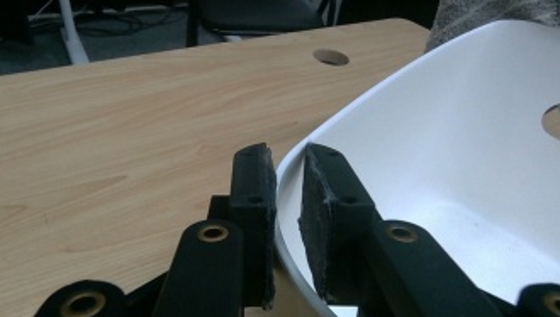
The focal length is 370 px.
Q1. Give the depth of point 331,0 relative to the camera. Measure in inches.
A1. Approximately 45.4 in.

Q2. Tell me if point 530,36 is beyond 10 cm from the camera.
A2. Yep.

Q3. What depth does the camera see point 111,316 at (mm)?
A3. Roughly 54 mm.

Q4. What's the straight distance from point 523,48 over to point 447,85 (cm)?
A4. They're about 4.9 cm apart.

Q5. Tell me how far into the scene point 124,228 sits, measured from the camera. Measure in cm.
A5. The depth is 24.7 cm.

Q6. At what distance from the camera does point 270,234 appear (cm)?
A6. Around 8.0 cm.

